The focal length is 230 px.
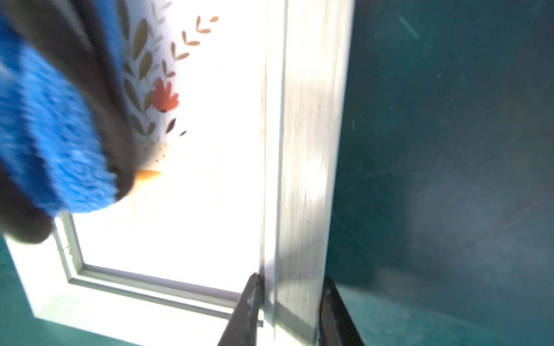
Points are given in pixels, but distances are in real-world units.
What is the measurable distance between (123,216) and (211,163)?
0.054 m

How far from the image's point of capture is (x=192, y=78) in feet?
0.267

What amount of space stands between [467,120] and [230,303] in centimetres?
12.0

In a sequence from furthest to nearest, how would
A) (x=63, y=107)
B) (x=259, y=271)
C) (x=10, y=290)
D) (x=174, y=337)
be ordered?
(x=10, y=290), (x=174, y=337), (x=259, y=271), (x=63, y=107)

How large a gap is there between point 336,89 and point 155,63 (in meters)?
0.065

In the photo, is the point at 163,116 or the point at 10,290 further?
the point at 10,290

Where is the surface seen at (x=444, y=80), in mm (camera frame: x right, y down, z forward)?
(56, -29, 75)

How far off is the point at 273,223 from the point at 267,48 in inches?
2.10

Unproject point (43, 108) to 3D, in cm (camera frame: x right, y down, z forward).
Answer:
(-7.1, -1.8, 7.0)

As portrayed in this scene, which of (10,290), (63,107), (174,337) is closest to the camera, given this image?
(63,107)

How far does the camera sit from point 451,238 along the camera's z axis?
0.089 meters

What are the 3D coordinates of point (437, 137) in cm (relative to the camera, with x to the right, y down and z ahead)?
(5.7, -1.2, 8.0)

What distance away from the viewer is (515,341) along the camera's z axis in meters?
0.096

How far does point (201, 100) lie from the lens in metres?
0.083

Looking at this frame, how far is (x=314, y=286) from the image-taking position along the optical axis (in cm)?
8.4

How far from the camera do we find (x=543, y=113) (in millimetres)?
72

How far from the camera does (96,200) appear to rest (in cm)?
8.3

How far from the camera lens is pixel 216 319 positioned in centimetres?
10.9

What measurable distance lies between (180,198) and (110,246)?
53mm

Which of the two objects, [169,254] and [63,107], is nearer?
[63,107]

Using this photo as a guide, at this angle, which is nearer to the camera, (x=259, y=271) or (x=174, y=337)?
(x=259, y=271)

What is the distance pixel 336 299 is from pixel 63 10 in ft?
0.398

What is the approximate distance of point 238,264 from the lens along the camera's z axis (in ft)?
0.338
